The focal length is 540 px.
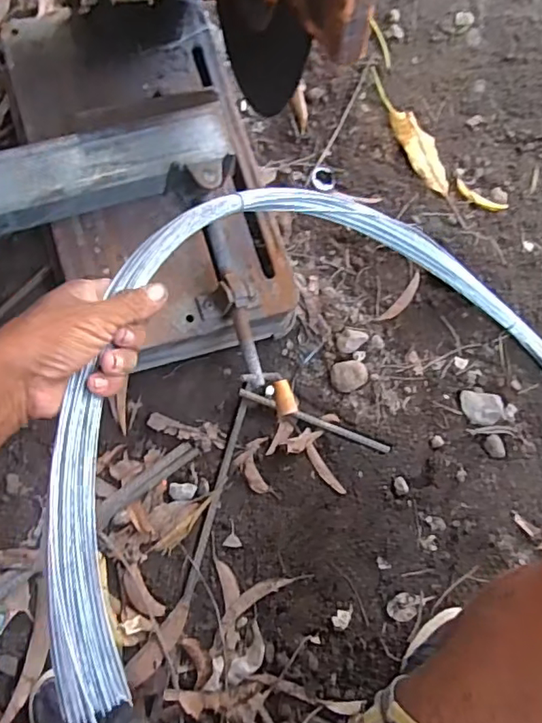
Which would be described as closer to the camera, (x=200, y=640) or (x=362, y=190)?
(x=200, y=640)

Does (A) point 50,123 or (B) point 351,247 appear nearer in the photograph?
(A) point 50,123

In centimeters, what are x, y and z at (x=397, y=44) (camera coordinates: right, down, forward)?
(18.0, -45.8, 85.2)

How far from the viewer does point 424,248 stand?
733 millimetres

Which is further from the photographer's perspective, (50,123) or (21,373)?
(50,123)

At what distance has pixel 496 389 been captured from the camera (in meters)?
0.759

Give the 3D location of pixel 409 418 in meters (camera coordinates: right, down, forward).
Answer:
(0.180, 0.080, 0.727)

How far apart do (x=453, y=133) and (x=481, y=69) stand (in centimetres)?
11.3

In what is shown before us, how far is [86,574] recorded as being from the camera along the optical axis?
1.083 feet

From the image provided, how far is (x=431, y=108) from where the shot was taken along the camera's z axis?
846 millimetres

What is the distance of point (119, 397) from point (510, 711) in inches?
20.06

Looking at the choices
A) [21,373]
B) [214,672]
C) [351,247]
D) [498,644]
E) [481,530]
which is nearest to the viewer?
[21,373]

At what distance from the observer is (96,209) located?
62.5 cm

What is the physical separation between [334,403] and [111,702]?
46.4cm

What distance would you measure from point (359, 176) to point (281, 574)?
560 mm

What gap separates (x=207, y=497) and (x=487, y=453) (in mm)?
372

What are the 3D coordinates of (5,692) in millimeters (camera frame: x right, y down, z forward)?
(-307, 383, 565)

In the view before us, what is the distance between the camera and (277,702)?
0.614 metres

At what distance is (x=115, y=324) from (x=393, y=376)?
463 mm

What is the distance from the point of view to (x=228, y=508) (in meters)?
0.663

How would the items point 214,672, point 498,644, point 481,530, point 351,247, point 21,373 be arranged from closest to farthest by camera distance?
point 21,373, point 498,644, point 214,672, point 481,530, point 351,247

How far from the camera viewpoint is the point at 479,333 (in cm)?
77.2

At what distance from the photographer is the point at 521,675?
0.348 metres
